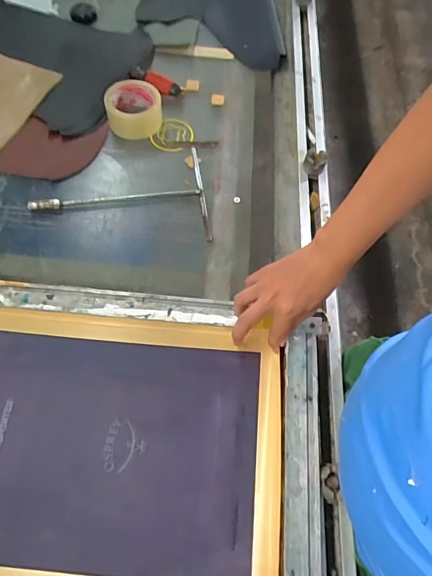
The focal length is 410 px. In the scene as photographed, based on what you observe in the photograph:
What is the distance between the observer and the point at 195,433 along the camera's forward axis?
51.0 centimetres

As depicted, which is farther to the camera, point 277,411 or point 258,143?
point 258,143

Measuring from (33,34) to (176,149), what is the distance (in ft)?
1.302

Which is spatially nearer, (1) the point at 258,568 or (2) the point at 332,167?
(1) the point at 258,568

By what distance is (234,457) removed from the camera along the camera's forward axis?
50.1 centimetres

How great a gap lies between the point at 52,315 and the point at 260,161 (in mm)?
1244

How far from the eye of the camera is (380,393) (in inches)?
12.67

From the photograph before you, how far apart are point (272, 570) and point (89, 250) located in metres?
0.497

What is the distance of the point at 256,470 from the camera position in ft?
1.679

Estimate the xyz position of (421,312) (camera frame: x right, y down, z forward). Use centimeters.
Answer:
(71.2, 8.3, 142.4)

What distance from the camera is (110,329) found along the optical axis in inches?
22.31

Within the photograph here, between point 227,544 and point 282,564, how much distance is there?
0.063 meters

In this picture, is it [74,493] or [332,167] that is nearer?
[74,493]

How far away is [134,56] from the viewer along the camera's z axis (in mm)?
813

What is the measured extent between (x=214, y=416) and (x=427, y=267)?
4.279ft

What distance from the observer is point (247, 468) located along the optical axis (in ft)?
1.631

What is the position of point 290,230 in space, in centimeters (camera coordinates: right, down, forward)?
(12.6, -9.7, 69.0)

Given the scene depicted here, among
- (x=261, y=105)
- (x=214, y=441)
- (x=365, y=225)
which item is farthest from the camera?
(x=261, y=105)

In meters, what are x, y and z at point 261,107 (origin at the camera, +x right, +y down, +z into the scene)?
(0.167, -0.660, 1.502)

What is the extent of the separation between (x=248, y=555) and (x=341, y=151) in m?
1.672

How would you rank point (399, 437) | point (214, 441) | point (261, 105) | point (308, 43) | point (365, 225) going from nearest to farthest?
point (399, 437) → point (365, 225) → point (214, 441) → point (308, 43) → point (261, 105)

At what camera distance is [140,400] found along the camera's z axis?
52.5 centimetres

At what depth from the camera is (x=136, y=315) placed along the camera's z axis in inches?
21.78
